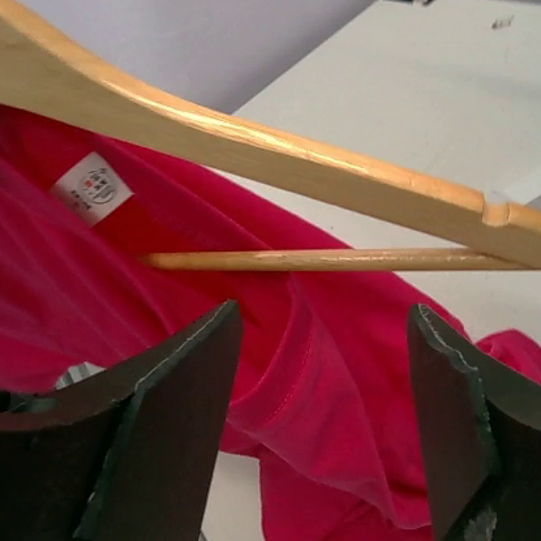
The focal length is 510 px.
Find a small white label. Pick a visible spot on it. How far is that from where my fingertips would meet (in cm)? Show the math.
Where the fingertips would meet: pixel (322, 316), depth: about 14.9 cm
Small white label: pixel (90, 187), depth: about 21.5 cm
Forward = object depth - fingertip depth = 21.5 - 14.9 = 6.6 cm
Right of the fingertips: about -10.1 cm
Down from the fingertips: about -4.7 cm
Total distance = sqrt(forward^2 + right^2 + down^2) = sqrt(6.6^2 + (-10.1)^2 + (-4.7)^2) = 12.9 cm
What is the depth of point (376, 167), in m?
0.174
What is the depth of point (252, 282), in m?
0.233
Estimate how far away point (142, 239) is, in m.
0.227
